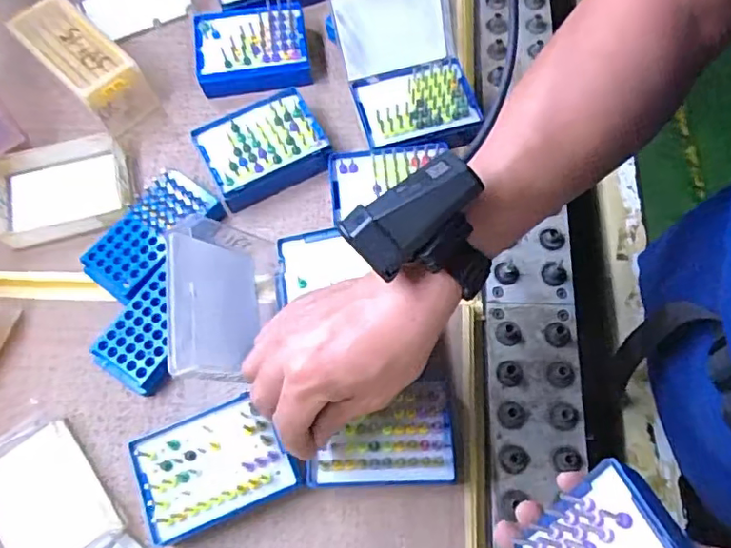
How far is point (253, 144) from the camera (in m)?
0.488
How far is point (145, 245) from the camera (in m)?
0.453
